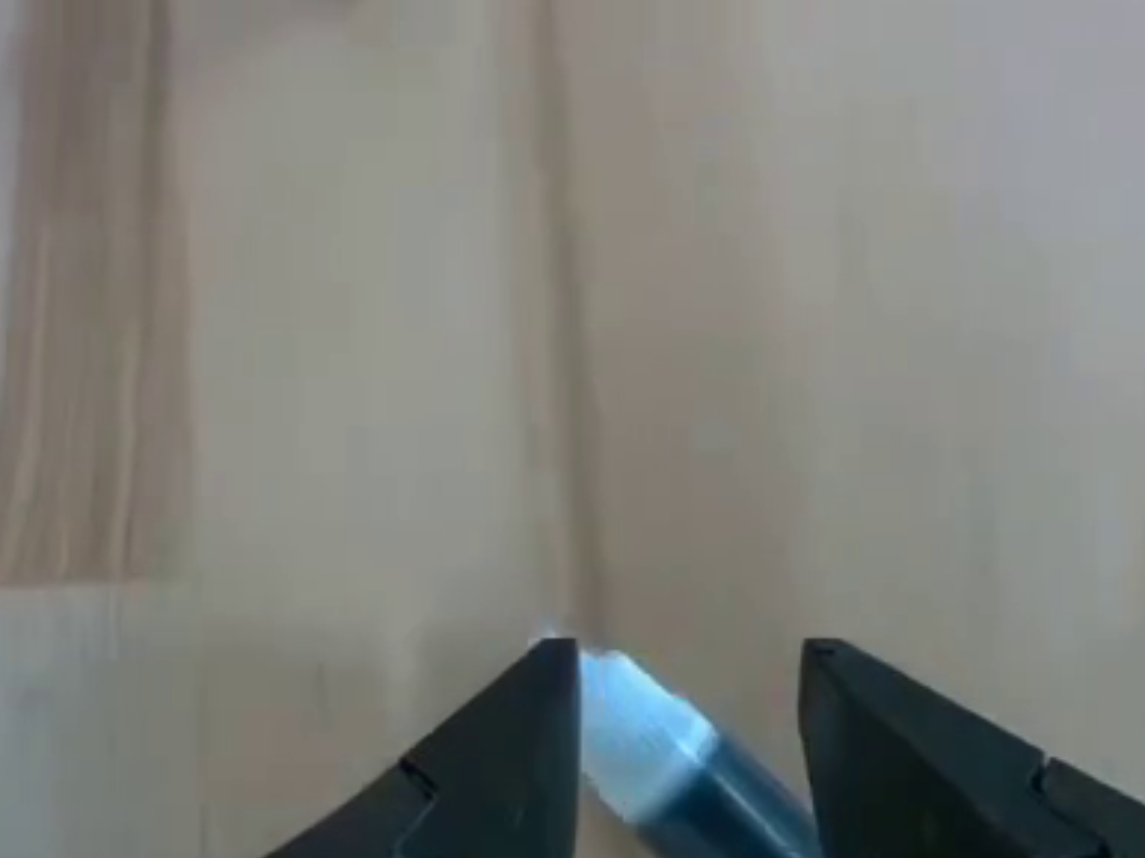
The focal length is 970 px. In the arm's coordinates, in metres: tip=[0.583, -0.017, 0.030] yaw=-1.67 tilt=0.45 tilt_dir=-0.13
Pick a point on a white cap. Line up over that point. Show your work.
White cap: pixel (636, 731)
Spot straight below the gripper: (691, 678)
Error right in the picture ~ -0.007 m
Error up in the picture ~ -0.007 m
Picture right, in the arm's axes = (cos(yaw), sin(yaw)) = (cos(-1.67), sin(-1.67)) = (-0.099, -0.995)
Picture up, in the arm's axes = (-sin(yaw), cos(yaw)) = (0.995, -0.099)
Move = error right * picture right + error up * picture up = -0.007 * (-0.099, -0.995) + (-0.007) * (0.995, -0.099) = (-0.006, 0.008) m
Target = tip + move = (0.583, -0.017) + (-0.006, 0.008) = (0.577, -0.009) m
Length of the move = sqrt((-0.006)**2 + 0.008**2) = 0.010 m
Lined up already (within 0.02 m)? 0.010 < 0.02, so yes
